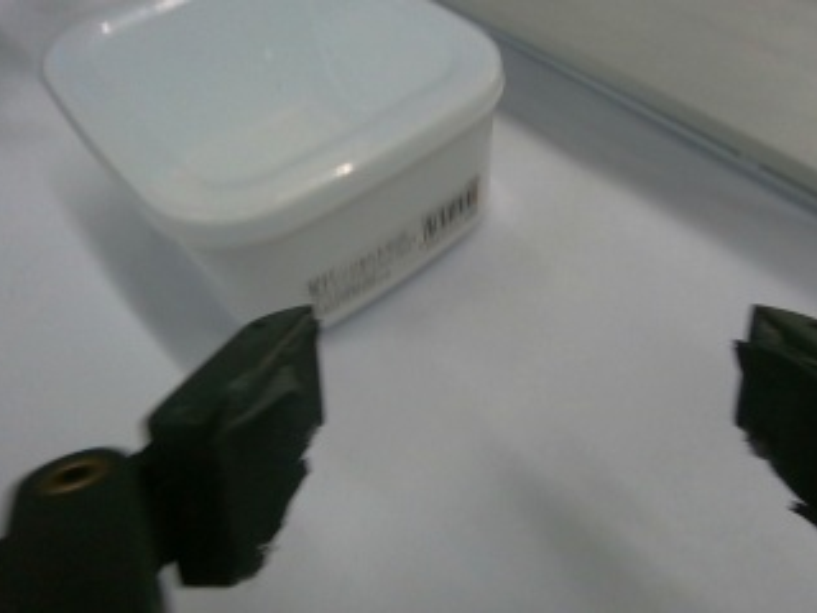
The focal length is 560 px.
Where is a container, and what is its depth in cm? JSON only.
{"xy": [274, 203], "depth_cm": 13.6}
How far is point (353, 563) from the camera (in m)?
0.150
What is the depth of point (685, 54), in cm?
25.4
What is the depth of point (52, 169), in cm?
23.6
